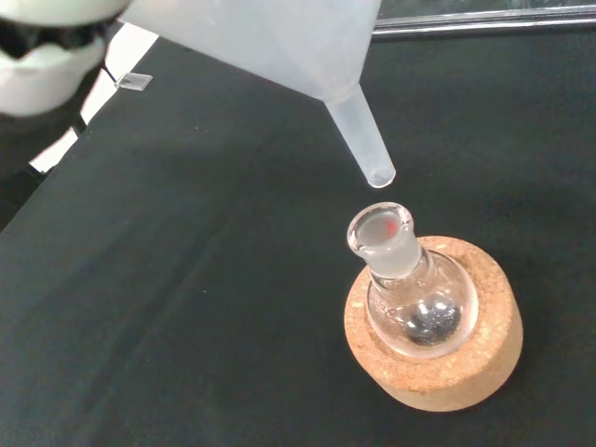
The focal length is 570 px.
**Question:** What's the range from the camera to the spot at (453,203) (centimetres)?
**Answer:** About 32.4 centimetres.

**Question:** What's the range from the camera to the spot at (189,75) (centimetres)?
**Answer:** About 52.0 centimetres.

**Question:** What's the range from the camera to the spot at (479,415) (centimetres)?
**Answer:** About 25.6 centimetres.

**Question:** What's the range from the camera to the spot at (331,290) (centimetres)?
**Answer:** About 32.6 centimetres.

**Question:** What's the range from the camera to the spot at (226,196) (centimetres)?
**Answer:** About 40.7 centimetres.

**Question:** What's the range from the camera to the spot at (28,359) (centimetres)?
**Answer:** About 40.0 centimetres.

